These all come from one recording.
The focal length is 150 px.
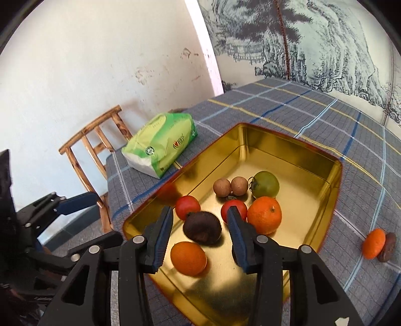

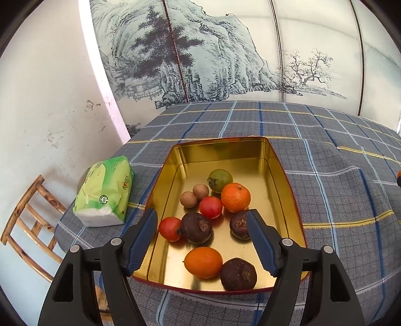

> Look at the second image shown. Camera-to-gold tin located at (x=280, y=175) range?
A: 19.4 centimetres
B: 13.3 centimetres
A: 19.4 centimetres
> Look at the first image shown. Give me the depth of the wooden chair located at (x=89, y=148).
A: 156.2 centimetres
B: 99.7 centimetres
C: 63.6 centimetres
C: 63.6 centimetres
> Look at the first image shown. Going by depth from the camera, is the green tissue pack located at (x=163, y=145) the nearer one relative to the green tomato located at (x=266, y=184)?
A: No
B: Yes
A: No
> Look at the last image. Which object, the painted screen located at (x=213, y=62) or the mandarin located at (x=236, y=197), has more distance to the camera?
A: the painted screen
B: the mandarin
A: the painted screen
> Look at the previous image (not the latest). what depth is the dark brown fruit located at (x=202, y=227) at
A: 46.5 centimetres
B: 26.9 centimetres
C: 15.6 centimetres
C: 15.6 centimetres
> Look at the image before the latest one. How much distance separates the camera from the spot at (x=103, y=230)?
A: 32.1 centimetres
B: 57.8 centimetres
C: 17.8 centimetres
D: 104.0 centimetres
B: 57.8 centimetres
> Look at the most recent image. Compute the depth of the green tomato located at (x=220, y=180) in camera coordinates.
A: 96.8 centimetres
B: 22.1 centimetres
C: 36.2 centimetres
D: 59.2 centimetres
B: 22.1 centimetres
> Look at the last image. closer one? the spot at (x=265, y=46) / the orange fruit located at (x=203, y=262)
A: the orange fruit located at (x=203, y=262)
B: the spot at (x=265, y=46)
A: the orange fruit located at (x=203, y=262)
